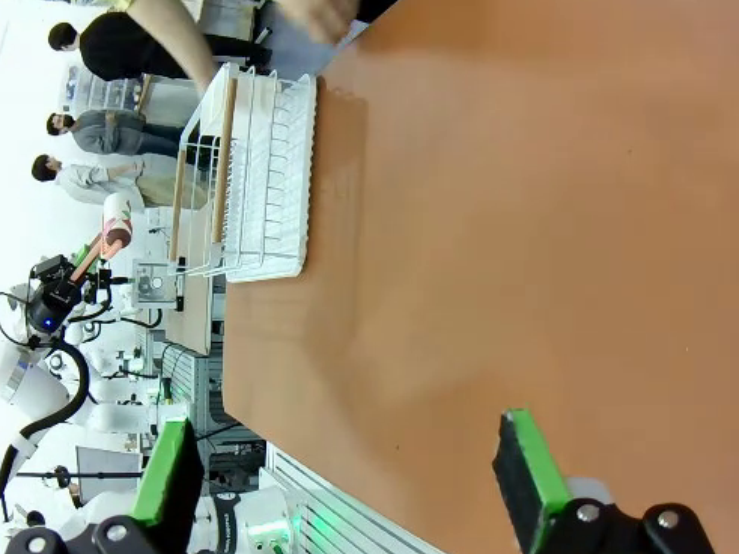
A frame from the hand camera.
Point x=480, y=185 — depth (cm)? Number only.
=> 49.1
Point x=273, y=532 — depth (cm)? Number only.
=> 91.0
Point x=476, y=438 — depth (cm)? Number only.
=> 45.7
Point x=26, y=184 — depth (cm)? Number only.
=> 288.0
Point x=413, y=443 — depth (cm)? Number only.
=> 54.6
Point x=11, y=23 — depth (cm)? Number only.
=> 284.2
